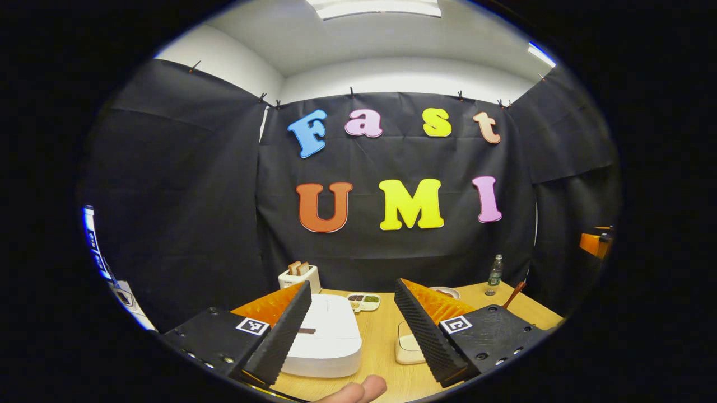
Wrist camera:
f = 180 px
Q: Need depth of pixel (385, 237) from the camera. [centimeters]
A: 84.1 cm
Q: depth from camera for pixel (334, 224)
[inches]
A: 34.3 in
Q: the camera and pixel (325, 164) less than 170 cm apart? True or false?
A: True
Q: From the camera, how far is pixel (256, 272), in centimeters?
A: 79.8 cm
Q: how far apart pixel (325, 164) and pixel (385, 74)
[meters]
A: 1.266 m
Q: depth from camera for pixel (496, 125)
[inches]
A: 30.7 in
